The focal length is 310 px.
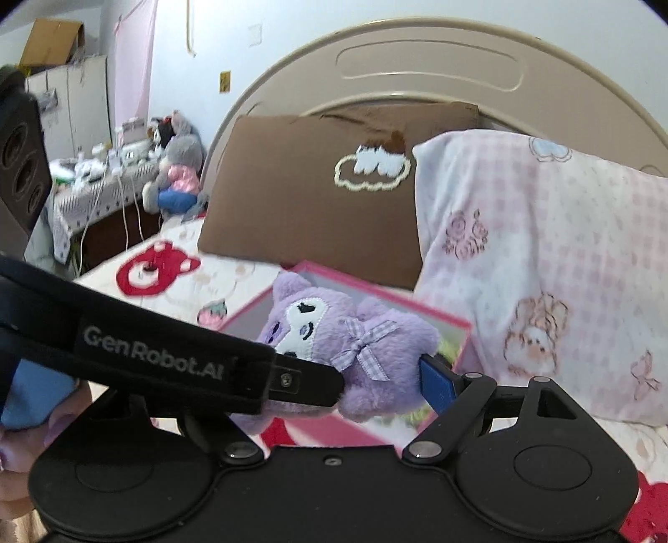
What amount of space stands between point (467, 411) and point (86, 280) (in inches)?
36.45

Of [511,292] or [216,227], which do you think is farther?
[216,227]

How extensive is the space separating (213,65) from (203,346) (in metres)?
1.306

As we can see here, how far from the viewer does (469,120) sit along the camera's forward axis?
44.3 centimetres

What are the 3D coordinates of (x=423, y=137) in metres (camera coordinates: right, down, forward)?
(0.156, -0.263, 0.476)

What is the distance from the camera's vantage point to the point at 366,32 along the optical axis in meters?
0.491

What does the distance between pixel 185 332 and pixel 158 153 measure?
1527mm

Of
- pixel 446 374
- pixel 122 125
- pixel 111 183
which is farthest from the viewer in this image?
pixel 122 125

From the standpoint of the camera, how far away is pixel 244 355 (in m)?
0.076

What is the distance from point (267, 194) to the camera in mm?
656

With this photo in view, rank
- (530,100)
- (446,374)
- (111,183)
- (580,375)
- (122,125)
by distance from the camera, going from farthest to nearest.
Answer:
(122,125) > (111,183) > (530,100) > (580,375) > (446,374)

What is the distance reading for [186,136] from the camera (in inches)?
42.94

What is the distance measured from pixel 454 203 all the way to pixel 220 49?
1.077 metres

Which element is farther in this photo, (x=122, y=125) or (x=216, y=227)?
(x=122, y=125)

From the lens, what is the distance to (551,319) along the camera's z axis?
364 millimetres

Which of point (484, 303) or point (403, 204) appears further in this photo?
point (403, 204)

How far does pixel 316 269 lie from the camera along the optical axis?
1.662 feet

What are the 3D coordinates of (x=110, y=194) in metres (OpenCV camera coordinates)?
(-0.923, -0.393, 1.000)

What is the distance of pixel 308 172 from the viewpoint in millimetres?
610

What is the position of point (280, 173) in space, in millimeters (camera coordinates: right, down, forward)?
(-116, -254, 645)

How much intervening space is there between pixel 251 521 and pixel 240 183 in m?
0.749

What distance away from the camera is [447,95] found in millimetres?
476

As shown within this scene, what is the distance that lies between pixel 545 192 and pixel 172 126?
4.693ft
